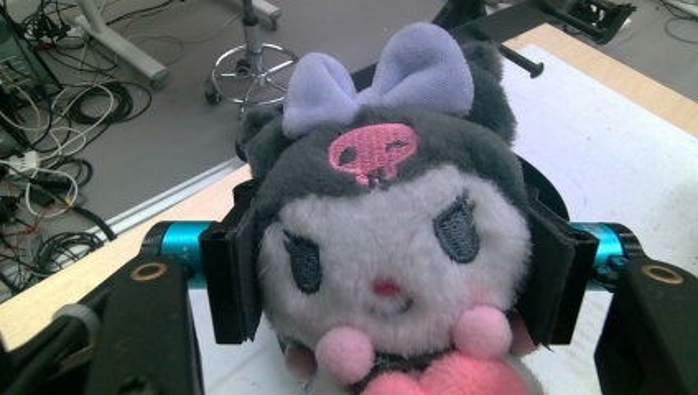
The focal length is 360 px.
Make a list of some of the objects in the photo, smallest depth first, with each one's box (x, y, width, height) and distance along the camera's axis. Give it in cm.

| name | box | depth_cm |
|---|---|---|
| black cable | [28, 232, 76, 51] | 93.7 |
| black cable | [72, 206, 45, 34] | 98.9 |
| white cable | [0, 160, 79, 57] | 104.7 |
| black cable | [48, 156, 46, 32] | 110.9 |
| black cable | [66, 82, 67, 43] | 126.1 |
| black cable | [43, 46, 74, 31] | 134.5 |

